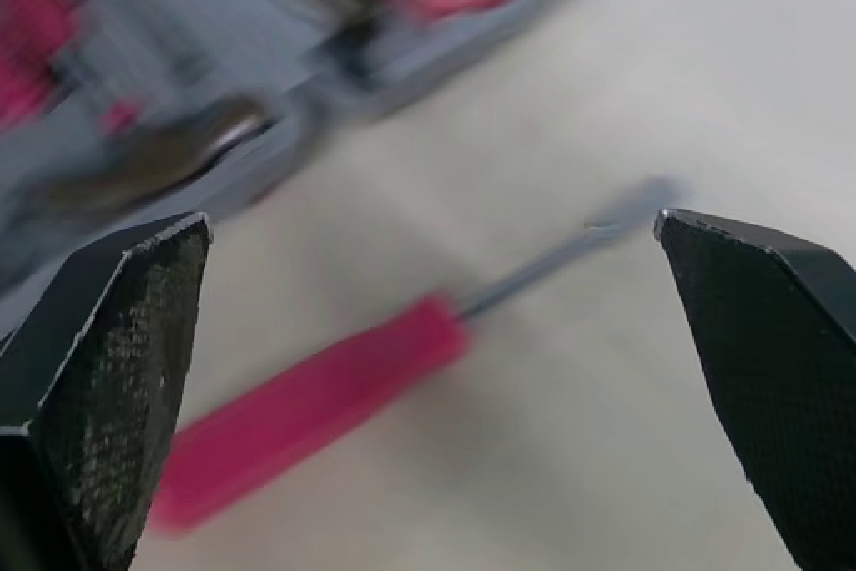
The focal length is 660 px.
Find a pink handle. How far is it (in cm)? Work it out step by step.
Pixel: (261, 434)
Edges: (277, 375), (321, 448)
Span in pixels = √((321 − 277)² + (448 − 375)²) = 85 px
True span ≈ 2.1 cm
Distance = focal length × true span / span in pixels = 660 × 2.1 / 85 = 16.3 cm
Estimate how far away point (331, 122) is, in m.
0.217
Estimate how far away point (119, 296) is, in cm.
6.8
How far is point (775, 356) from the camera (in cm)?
7.2
